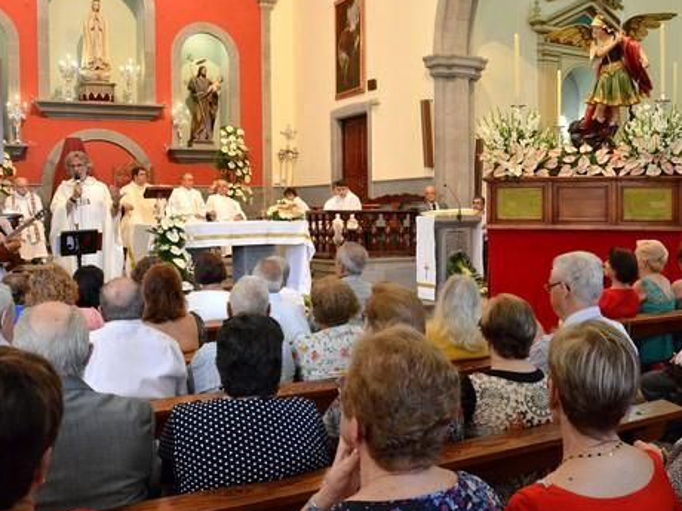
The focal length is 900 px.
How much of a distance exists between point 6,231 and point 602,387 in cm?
691

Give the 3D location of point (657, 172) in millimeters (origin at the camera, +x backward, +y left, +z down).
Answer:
(-7325, -2609, -686)

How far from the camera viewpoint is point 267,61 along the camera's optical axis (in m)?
15.6

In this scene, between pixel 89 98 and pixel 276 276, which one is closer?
pixel 276 276

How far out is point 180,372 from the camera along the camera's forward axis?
3508 millimetres

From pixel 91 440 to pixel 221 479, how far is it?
345 millimetres

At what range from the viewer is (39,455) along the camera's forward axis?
4.68ft

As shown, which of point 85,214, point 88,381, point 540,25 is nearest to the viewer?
point 88,381

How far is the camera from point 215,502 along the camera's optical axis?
2178 mm

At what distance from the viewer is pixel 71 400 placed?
7.76 feet

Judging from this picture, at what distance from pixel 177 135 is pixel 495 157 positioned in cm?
763

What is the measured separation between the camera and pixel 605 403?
5.96 feet

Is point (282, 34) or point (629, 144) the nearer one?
point (629, 144)

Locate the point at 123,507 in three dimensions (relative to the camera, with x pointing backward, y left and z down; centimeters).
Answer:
(-219, 52, 60)

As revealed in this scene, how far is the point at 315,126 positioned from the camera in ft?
49.9

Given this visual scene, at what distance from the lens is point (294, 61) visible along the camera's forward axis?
1582 centimetres

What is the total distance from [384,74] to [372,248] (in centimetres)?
315

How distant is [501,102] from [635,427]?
10463mm

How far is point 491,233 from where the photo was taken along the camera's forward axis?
28.0ft

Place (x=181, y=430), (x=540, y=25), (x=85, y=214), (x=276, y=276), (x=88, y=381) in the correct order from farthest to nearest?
1. (x=540, y=25)
2. (x=85, y=214)
3. (x=276, y=276)
4. (x=88, y=381)
5. (x=181, y=430)

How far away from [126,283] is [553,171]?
17.0ft

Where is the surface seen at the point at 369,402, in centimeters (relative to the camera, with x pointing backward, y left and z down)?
(-161, -5, 26)

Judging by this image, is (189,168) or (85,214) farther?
(189,168)
